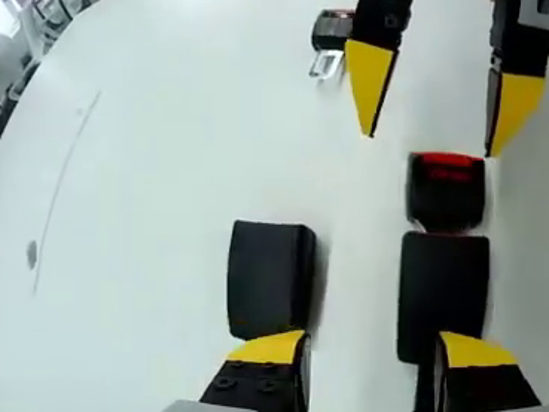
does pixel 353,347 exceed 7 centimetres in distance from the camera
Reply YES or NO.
YES
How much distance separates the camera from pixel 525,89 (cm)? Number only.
9.7
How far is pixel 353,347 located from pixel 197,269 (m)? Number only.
0.125
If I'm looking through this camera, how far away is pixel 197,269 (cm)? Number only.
23.3
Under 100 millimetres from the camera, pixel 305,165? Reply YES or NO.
NO
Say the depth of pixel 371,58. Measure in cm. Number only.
12.0
